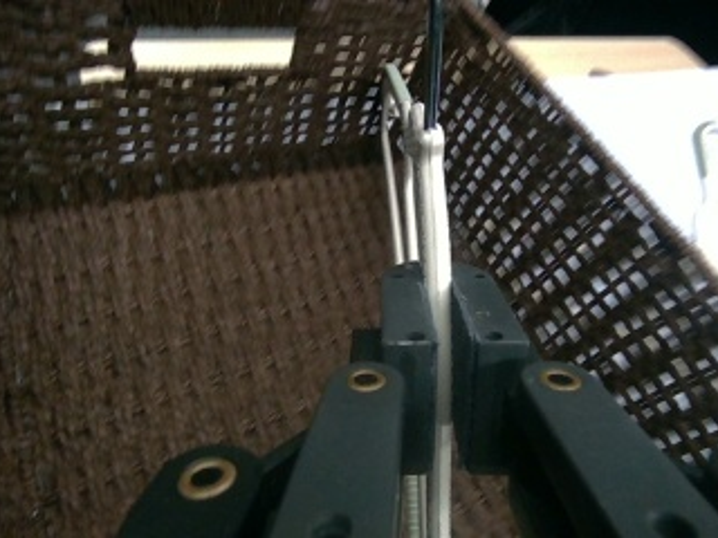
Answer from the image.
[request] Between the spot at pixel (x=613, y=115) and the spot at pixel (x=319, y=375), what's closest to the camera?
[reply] spot at pixel (x=319, y=375)
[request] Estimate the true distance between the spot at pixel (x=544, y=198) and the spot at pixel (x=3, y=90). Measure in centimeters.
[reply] 25.4
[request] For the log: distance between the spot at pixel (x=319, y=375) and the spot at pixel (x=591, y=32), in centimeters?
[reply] 151.1
